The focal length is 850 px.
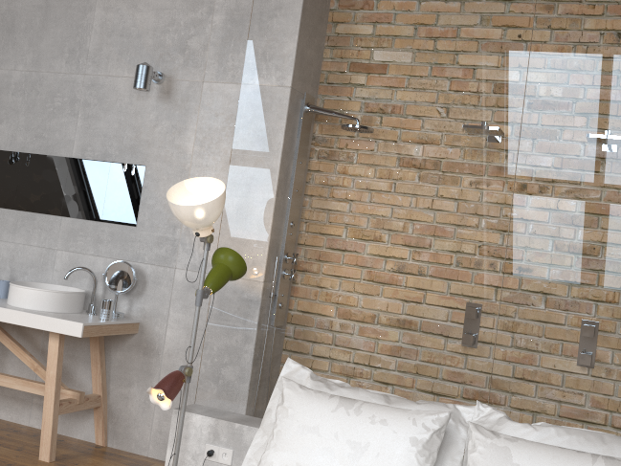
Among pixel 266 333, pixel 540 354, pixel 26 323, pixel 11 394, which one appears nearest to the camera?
pixel 540 354

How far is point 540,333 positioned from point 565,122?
36.1 inches

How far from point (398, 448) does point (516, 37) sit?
187cm

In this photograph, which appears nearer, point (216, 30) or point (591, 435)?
point (591, 435)

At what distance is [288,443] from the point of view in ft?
11.1

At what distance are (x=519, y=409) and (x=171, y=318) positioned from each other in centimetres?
219

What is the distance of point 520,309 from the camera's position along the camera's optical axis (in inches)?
146

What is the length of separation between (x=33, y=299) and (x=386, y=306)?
2.13m

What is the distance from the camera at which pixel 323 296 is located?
4.03m

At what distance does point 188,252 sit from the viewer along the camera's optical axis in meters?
5.02

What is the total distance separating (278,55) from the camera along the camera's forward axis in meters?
4.20

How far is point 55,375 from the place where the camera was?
4.71 metres

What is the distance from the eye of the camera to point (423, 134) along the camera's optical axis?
12.8 ft

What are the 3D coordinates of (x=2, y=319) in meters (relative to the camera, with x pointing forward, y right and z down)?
(4.77, -1.72, 0.48)

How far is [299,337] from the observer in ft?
13.3

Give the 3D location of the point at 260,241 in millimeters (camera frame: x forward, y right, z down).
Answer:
(4165, -244, 41)

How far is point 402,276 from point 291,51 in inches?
49.0

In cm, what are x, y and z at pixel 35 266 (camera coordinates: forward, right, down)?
(541, -174, 21)

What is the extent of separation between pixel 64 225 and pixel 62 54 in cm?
112

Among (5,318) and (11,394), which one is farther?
(11,394)

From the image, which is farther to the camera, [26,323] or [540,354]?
[26,323]

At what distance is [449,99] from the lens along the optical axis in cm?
387

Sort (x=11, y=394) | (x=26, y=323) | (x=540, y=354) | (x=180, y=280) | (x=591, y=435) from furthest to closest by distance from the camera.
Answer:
(x=11, y=394)
(x=180, y=280)
(x=26, y=323)
(x=540, y=354)
(x=591, y=435)
